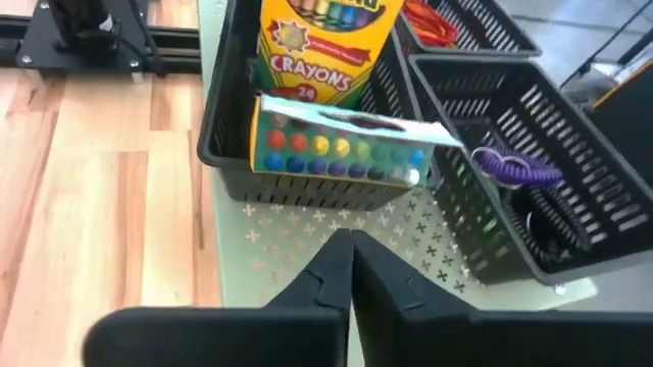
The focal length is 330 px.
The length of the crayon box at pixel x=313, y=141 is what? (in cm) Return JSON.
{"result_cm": 7.7}
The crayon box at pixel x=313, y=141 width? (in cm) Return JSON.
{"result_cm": 3.0}
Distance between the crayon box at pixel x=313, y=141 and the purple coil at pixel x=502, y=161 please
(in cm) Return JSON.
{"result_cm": 16.3}
